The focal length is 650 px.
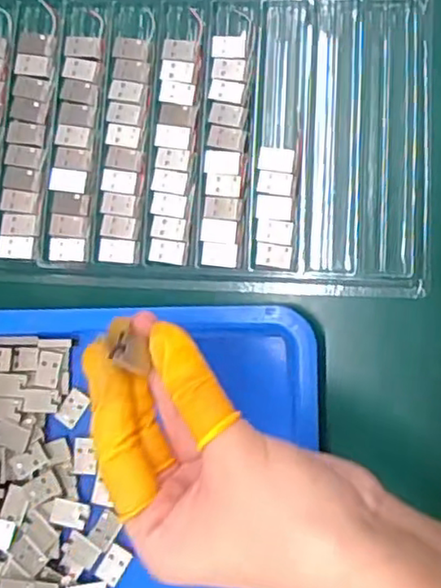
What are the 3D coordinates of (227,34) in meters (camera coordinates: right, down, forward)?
(0.003, -0.142, 0.338)

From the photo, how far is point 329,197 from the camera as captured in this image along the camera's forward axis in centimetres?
33.0

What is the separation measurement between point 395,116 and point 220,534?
21.2 centimetres

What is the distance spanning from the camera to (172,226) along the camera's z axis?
345mm

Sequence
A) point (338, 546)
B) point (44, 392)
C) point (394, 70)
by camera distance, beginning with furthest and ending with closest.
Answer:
point (44, 392) → point (394, 70) → point (338, 546)

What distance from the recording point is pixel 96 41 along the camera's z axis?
35.3 centimetres

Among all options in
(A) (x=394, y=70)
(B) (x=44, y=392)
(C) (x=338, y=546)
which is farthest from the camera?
(B) (x=44, y=392)

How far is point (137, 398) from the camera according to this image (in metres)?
0.28

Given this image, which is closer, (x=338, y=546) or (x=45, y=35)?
(x=338, y=546)

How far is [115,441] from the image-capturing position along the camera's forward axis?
268 millimetres

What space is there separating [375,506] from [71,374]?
175mm

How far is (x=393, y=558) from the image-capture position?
240mm

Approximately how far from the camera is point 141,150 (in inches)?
13.73

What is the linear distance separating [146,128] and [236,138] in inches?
1.97

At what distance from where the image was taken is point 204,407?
258 millimetres

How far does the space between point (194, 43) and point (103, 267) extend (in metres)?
0.13

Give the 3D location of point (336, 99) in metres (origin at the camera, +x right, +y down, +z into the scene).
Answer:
(0.061, -0.102, 0.326)

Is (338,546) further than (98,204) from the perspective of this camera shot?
No

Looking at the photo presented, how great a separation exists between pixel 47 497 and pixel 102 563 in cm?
4.2

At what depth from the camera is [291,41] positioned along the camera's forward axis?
13.03 inches

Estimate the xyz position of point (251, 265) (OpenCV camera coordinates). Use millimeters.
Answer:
(16, -15, 335)

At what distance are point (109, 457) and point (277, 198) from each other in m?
0.15
